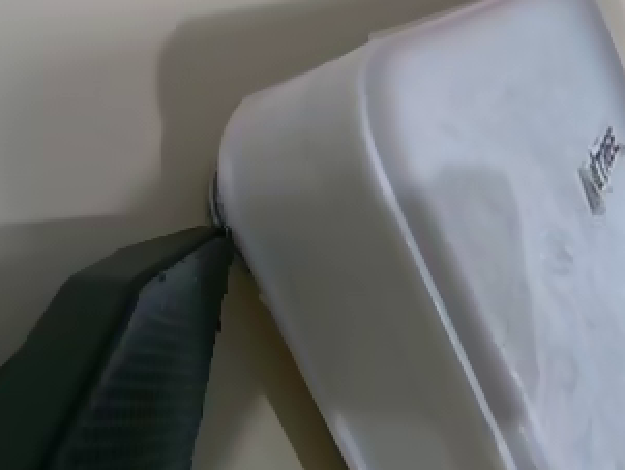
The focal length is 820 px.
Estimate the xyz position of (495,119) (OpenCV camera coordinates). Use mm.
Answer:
(27, -17, 117)

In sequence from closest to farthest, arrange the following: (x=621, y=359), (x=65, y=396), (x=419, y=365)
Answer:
(x=65, y=396)
(x=419, y=365)
(x=621, y=359)

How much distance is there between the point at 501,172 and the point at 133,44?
52 millimetres

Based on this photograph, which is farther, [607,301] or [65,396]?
[607,301]

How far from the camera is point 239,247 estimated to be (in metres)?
0.106

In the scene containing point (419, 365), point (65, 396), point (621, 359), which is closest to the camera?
point (65, 396)

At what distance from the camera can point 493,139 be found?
0.114m

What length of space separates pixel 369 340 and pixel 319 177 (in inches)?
0.81

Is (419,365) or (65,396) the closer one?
(65,396)

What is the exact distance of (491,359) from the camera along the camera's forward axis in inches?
3.74

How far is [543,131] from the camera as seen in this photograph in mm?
137

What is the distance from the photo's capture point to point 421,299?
92mm

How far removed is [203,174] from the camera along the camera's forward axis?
0.116 meters

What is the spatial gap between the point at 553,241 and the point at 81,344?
75mm

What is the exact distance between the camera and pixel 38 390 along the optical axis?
6.7 centimetres

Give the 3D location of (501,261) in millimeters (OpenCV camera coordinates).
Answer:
(24, 3, 100)

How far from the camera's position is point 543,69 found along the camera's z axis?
0.147 meters

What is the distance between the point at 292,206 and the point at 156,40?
0.034m

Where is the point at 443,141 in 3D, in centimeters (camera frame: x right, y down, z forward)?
(1.6, -1.1, 9.8)

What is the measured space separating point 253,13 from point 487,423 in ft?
0.252

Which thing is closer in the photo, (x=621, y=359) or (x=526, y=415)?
(x=526, y=415)

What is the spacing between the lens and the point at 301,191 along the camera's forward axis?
0.320 ft

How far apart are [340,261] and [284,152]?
0.048ft
